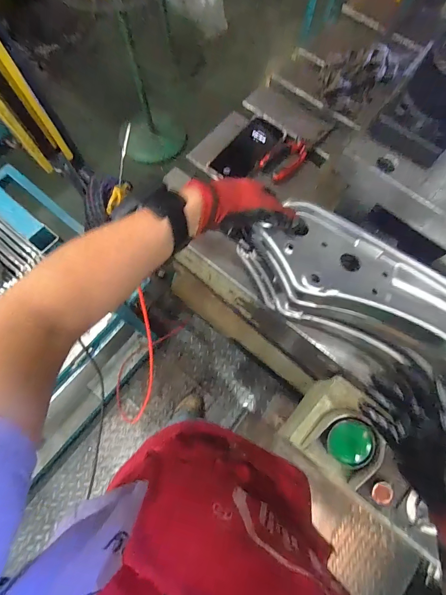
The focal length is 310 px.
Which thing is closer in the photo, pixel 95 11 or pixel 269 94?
pixel 269 94

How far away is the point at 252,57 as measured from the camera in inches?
92.73

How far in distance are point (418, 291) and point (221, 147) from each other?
430mm

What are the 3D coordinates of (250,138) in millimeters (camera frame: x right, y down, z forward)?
(53, -306, 596)

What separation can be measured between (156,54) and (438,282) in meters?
2.502

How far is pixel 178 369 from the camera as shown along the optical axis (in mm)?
1270

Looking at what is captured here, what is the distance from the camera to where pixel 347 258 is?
0.383 meters

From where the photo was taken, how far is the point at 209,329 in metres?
1.326

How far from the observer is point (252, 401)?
4.066 feet

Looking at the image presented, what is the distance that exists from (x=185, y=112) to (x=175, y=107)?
0.081 meters

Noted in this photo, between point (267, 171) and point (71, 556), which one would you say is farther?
point (267, 171)

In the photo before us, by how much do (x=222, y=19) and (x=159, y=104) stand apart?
2.260ft

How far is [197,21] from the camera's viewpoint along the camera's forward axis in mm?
2033

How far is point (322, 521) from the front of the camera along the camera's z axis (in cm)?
107.3

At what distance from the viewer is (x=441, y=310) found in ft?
1.220

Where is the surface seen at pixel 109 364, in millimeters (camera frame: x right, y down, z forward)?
(-473, 276, 1283)

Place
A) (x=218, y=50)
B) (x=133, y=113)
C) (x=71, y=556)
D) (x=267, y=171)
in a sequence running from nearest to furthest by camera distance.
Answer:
(x=71, y=556)
(x=267, y=171)
(x=133, y=113)
(x=218, y=50)

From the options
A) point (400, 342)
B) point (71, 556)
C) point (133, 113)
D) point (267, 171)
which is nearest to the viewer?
point (71, 556)

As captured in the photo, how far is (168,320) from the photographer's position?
1.558 m

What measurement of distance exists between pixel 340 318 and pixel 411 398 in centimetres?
12.6

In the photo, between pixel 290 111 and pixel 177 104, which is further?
pixel 177 104

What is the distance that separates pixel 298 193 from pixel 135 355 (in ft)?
3.369

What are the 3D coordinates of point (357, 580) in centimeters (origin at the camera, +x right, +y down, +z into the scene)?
(45.8, 95.9, 104.9)
